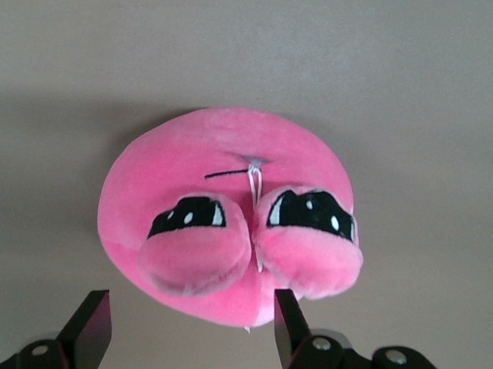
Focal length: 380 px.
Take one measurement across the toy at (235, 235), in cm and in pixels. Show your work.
Physical size ≈ 15.4 cm
Edge pixels: (186, 114), (269, 320)
Apparent size = √((269 − 186)² + (320 − 114)²) = 222 px
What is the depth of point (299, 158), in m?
0.252
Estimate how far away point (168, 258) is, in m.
0.182
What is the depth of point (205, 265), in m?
0.182
